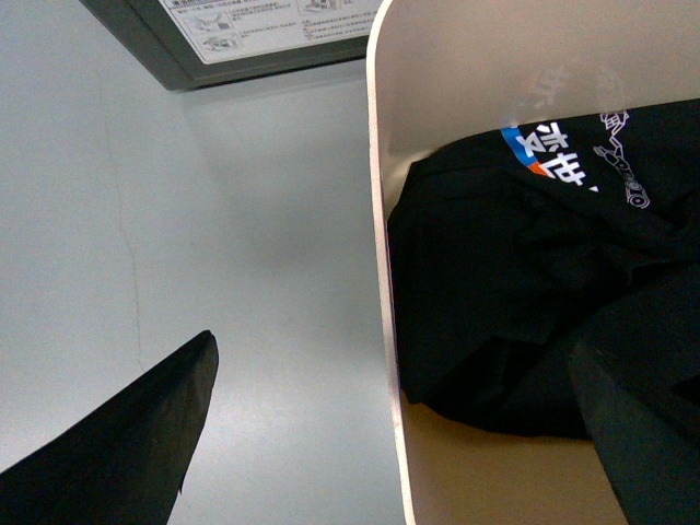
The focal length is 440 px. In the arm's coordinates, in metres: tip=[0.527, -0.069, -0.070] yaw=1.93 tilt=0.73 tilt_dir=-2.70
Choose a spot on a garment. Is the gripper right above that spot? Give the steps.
Garment: at (523, 226)
Where the gripper would land: (389, 351)
Error right in the image ~ 0.106 m
Error up in the image ~ 0.097 m
Image right, in the arm's axes = (cos(yaw), sin(yaw)) = (cos(1.93), sin(1.93)) = (-0.352, 0.936)
Image up, in the arm's axes = (-sin(yaw), cos(yaw)) = (-0.936, -0.352)
Move = error right * image right + error up * image up = 0.106 * (-0.352, 0.936) + 0.097 * (-0.936, -0.352) = (-0.128, 0.065) m
New position = tip + move = (0.527, -0.069) + (-0.128, 0.065) = (0.399, -0.004) m
Length of the move = sqrt((-0.128)**2 + 0.065**2) = 0.144 m
Lined up (within 0.02 m)? 0.144 >= 0.02, so no
